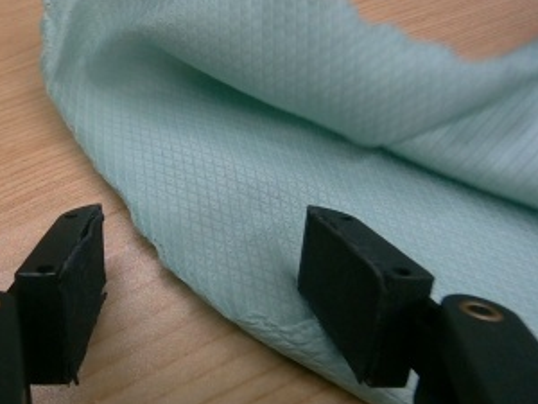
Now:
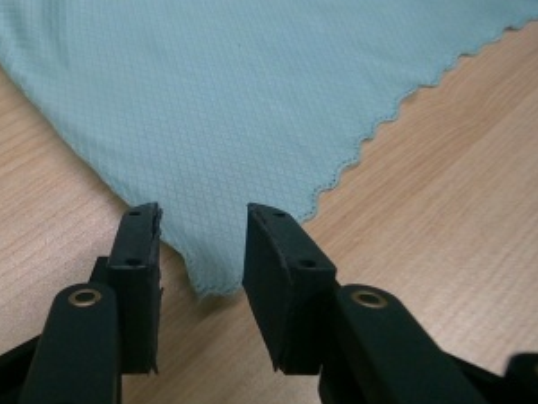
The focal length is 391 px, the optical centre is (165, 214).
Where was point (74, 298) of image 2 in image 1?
on the gripper
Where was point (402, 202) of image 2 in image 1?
out of view
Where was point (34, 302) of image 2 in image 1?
out of view
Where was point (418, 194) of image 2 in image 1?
out of view
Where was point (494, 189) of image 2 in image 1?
out of view
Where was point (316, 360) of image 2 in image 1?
on the gripper
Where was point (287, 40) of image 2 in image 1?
out of view
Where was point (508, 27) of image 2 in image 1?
out of view
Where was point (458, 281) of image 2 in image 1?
out of view
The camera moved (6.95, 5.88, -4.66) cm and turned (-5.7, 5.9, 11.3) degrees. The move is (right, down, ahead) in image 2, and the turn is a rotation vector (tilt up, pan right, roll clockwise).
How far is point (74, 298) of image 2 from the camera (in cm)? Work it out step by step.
Same point in image 1: it moves with the camera, so can't triangulate
Depth by eye ≈ 6.9 cm
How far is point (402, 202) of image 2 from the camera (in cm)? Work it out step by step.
Same point in image 1: out of view, so can't triangulate
Depth by eye ≈ 13.4 cm
